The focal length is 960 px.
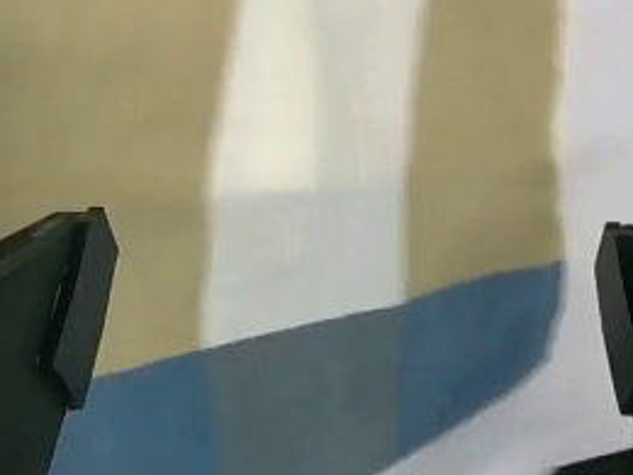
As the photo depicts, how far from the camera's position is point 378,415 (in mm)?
501

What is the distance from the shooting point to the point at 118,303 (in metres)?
0.359

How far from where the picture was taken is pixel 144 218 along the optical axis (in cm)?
36.2

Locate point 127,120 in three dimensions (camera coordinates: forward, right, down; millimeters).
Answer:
(348, -67, -43)

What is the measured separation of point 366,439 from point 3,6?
0.945 ft

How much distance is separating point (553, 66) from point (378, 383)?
249mm

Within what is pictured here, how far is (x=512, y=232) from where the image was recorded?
594mm

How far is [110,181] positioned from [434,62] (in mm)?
214

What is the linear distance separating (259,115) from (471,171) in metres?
0.182

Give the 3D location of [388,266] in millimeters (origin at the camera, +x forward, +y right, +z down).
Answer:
(491, 37, 14)

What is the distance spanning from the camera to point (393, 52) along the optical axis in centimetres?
46.7

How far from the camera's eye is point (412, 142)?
49.4 centimetres

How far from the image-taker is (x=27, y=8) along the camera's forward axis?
30.8 centimetres

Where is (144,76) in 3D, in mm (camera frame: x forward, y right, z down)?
(350, -62, -59)

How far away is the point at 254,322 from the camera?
0.418m

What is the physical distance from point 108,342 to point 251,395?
0.086 metres

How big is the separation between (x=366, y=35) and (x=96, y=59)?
0.156 meters

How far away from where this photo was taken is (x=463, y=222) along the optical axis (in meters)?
0.546
